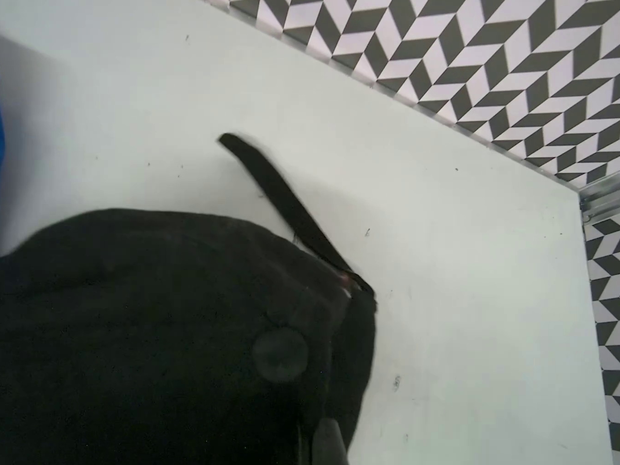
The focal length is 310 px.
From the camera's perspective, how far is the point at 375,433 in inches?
7.96

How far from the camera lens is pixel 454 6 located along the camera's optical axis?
298 millimetres

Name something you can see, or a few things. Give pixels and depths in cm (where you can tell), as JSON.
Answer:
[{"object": "back strap", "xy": [286, 197], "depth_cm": 23.5}, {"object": "top button", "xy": [280, 354]}]

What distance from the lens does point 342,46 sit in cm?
31.4

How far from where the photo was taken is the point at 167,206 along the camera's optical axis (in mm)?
194

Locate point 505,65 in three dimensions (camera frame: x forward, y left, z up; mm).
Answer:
(336, -191, 153)

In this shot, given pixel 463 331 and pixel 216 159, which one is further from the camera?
pixel 463 331

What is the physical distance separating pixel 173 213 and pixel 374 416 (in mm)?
183

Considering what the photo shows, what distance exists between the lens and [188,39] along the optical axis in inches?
10.04

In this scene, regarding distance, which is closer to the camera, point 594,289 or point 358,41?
point 358,41

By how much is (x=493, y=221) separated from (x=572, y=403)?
169 millimetres

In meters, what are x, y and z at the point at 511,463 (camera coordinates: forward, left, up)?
(0.243, -0.153, -0.167)

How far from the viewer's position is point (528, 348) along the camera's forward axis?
0.296 m

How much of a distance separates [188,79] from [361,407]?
25.7 centimetres

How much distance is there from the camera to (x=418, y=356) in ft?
0.784

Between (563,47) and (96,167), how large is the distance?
414 mm

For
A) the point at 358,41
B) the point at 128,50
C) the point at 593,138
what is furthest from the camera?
the point at 593,138

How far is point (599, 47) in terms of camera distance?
32.2 cm
